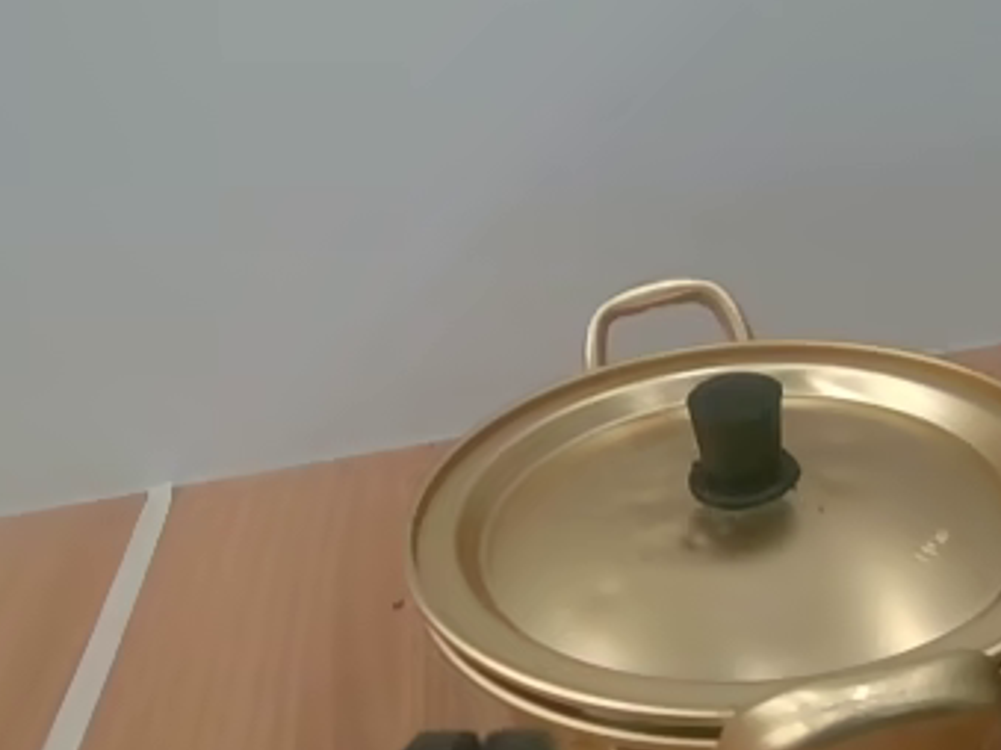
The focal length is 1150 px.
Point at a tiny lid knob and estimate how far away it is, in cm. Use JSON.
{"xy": [745, 470], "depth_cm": 27.7}
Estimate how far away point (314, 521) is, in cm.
45.5
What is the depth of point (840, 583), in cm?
25.5
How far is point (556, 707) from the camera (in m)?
0.240
